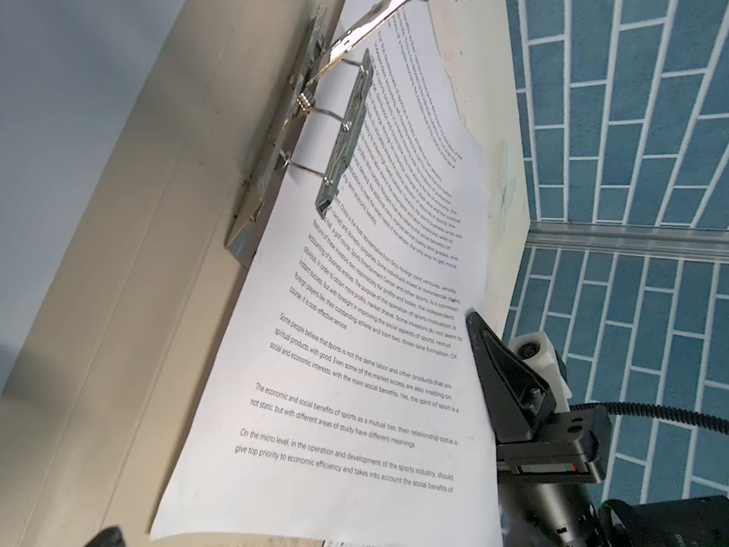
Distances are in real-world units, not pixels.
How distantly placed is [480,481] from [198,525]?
168 mm

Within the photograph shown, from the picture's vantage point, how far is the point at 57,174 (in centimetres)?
9.4

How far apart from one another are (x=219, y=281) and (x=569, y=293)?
73.6 centimetres

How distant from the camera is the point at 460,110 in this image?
14.33 inches

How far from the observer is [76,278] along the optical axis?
0.100m

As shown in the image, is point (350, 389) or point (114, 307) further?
point (350, 389)

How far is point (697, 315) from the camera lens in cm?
67.5

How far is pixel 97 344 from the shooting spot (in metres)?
0.107

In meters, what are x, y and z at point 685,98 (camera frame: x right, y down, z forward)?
(0.351, -0.178, 0.511)

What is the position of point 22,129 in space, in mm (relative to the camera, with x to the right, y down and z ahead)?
(-80, -32, 86)

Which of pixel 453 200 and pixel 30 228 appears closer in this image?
pixel 30 228

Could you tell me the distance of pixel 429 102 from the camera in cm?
28.9

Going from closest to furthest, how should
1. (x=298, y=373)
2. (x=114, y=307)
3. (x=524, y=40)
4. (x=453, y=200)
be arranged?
(x=114, y=307) < (x=298, y=373) < (x=453, y=200) < (x=524, y=40)

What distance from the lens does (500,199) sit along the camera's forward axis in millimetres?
540

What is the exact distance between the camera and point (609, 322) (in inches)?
28.03

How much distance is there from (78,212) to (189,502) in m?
0.110

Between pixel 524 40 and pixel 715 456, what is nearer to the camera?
pixel 524 40

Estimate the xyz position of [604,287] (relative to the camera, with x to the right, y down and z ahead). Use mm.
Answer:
(405, 27, 740)

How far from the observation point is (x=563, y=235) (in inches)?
31.01

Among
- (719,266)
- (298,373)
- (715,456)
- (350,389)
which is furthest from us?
(719,266)

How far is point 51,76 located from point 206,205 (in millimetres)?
55

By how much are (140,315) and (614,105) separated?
597mm

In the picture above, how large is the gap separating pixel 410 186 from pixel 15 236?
224 mm
